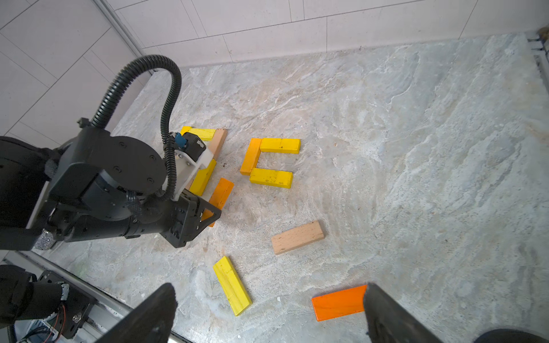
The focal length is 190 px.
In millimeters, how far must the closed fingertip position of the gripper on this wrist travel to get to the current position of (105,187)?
172

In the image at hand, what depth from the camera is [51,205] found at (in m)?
0.176

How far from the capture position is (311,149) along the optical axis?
419mm

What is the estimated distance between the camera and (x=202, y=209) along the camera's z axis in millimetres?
302

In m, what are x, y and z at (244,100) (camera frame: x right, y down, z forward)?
(-0.064, -0.222, 0.558)

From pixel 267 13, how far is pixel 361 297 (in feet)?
2.155

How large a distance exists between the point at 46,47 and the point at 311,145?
81.1cm

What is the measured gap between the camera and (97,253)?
45.9 centimetres

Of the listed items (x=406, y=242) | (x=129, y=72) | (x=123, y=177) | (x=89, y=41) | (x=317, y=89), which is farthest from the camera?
(x=89, y=41)

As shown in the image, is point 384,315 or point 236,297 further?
point 236,297

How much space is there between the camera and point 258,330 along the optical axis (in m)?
0.302

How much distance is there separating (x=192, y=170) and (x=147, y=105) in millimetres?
571

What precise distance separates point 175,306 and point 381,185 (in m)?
0.358

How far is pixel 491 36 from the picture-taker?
0.423m

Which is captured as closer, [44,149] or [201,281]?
[44,149]

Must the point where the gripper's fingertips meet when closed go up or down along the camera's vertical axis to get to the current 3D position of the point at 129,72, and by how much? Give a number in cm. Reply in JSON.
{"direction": "up", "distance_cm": 13.1}

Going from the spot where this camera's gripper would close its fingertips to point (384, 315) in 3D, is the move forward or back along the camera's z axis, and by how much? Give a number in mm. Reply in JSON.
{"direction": "back", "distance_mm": 19}

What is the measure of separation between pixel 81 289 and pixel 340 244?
0.555m

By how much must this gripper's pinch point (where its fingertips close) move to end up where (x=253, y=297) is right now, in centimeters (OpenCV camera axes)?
(-2.1, 13.0, 22.9)

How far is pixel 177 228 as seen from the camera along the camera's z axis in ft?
0.915

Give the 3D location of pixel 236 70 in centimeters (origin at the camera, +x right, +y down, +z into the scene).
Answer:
(-9.9, -34.8, 63.9)

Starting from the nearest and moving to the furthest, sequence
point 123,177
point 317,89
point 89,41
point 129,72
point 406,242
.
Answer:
point 129,72
point 123,177
point 406,242
point 317,89
point 89,41

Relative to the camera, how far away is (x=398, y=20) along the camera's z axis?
1.558 ft

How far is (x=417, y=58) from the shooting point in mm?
450

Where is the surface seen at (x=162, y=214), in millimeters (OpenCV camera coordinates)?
(-141, 41, 260)

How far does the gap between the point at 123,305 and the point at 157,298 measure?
42.5 centimetres

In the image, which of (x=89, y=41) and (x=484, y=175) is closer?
(x=484, y=175)
